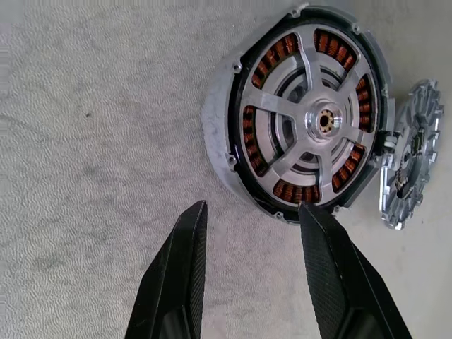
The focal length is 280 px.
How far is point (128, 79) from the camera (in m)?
0.112
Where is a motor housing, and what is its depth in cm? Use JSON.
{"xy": [217, 145], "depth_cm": 11.4}
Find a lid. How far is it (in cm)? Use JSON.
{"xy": [409, 166], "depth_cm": 18.3}
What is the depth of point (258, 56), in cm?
10.6
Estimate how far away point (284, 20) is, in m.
0.113
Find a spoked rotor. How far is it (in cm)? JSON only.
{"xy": [311, 120], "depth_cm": 12.3}
